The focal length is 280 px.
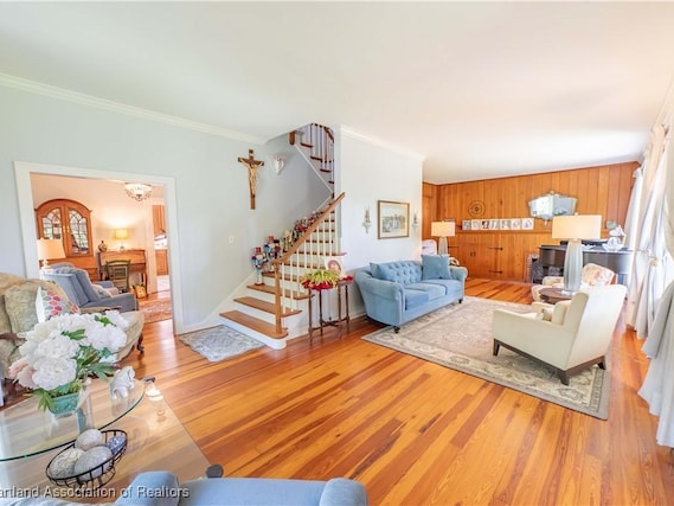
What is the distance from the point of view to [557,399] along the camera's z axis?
2.23 m

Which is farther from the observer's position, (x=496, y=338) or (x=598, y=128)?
(x=598, y=128)

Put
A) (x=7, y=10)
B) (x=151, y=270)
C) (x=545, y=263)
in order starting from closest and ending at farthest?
(x=7, y=10), (x=545, y=263), (x=151, y=270)

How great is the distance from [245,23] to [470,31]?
1601mm

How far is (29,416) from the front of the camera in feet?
5.58

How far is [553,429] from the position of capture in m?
1.93

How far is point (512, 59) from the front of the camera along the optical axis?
233cm

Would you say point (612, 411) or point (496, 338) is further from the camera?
point (496, 338)

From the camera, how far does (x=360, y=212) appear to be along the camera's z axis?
4.51m

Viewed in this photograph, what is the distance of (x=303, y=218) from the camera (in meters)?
5.42

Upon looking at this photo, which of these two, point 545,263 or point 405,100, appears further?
point 545,263

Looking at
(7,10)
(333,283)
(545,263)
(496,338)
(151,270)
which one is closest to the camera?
(7,10)

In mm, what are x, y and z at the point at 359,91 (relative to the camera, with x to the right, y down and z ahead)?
(246, -1682, 2952)

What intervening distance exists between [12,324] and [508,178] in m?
9.18

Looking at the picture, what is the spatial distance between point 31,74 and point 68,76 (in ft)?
0.99

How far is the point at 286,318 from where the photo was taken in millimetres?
3794

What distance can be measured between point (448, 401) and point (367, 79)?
118 inches

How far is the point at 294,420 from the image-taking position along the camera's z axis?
2.19 m

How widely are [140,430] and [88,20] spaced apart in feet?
8.98

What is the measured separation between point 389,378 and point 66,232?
23.4 ft

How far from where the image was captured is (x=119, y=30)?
2.12 meters

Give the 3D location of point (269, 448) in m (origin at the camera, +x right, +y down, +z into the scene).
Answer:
(-0.44, 1.30, 1.92)

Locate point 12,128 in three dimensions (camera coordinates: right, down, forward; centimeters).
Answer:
(-309, -119, 291)
